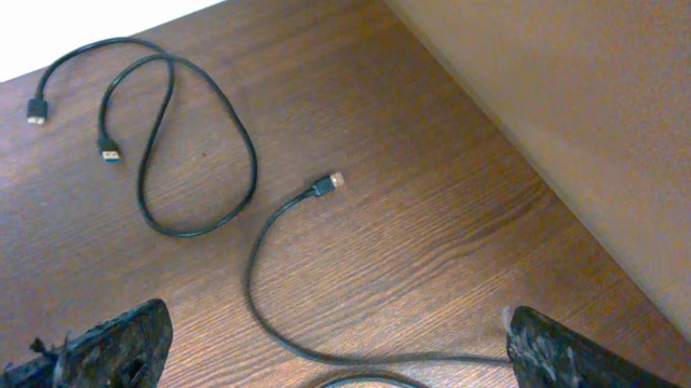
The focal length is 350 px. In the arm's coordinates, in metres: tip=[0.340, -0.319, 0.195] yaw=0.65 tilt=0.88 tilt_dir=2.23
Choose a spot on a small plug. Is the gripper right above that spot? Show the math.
Small plug: pixel (109, 150)
Where the gripper would land: (343, 350)
Gap right in the image: about -0.239 m
Gap up in the image: about 0.182 m
Image right, in the arm's axes = (cos(yaw), sin(yaw)) = (cos(0.65), sin(0.65)) = (0.796, 0.605)
Image up, in the arm's axes = (-sin(yaw), cos(yaw)) = (-0.605, 0.796)
Move = gap right * image right + gap up * image up = -0.239 * (0.796, 0.605) + 0.182 * (-0.605, 0.796) = (-0.300, 0.000) m
Target = tip + move = (0.340, -0.319) + (-0.300, 0.000) = (0.040, -0.319) m
Length of the move = sqrt((-0.300)^2 + 0.000^2) = 0.300 m
Lined up (within 0.02 m)? 0.300 >= 0.02, so no
